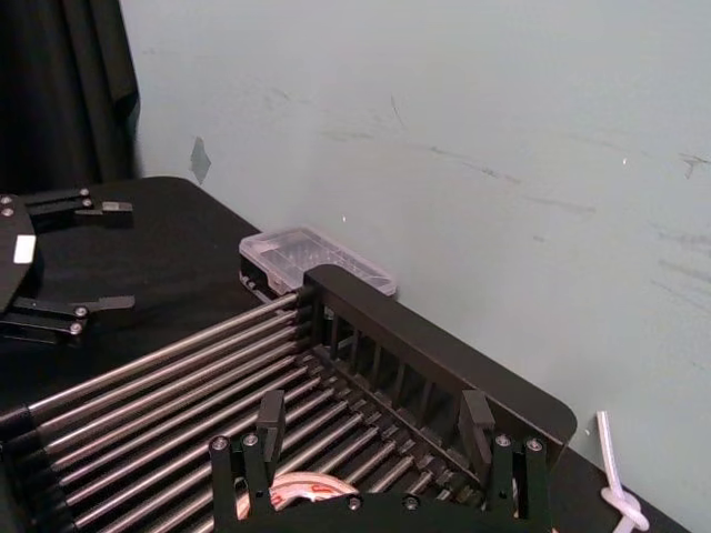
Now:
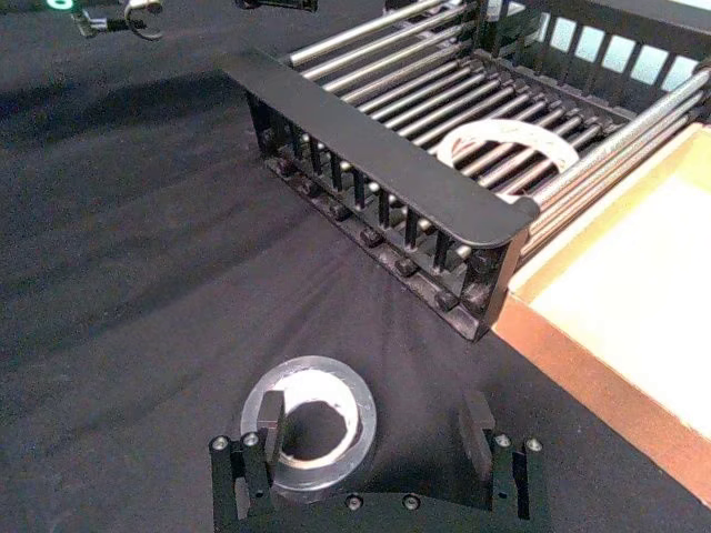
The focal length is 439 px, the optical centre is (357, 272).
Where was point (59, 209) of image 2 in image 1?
out of view
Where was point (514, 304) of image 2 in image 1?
out of view
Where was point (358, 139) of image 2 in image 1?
out of view
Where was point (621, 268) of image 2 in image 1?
out of view
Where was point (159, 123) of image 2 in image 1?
out of view
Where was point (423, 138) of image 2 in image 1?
hidden
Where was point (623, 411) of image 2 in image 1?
out of view
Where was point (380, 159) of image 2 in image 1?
out of view
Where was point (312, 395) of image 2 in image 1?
out of view
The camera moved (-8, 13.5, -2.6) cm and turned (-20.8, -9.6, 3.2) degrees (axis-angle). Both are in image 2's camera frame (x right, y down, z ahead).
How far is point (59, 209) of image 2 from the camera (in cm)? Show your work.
In image 1: out of view, so can't triangulate
Depth ≈ 32.7 cm
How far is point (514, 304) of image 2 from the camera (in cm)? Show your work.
In image 1: out of view, so can't triangulate
Depth ≈ 21.0 cm
